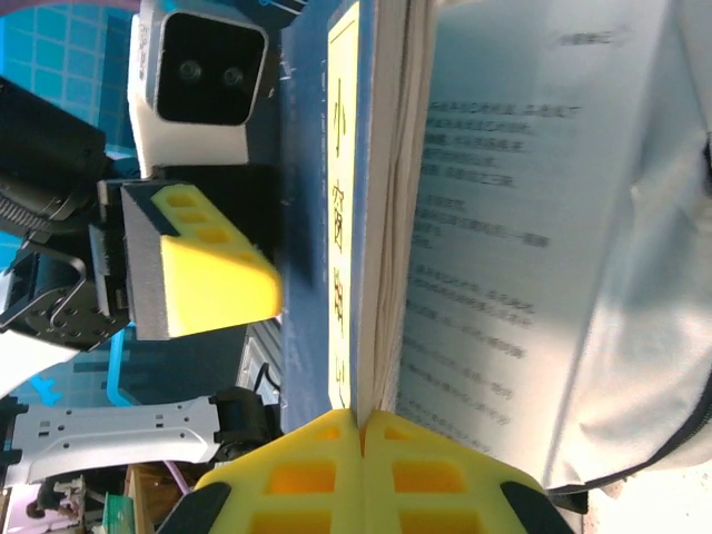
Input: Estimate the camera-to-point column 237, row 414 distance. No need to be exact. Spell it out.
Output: Fifty-four centimetres
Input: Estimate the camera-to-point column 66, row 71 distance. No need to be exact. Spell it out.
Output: Sixty centimetres
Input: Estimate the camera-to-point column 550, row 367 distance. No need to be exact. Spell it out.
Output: Twenty-six centimetres
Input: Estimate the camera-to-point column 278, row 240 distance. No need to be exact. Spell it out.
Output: Twenty centimetres
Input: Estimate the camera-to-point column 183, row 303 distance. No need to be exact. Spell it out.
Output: Fourteen centimetres
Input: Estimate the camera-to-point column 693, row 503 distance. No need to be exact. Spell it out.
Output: Twenty-four centimetres
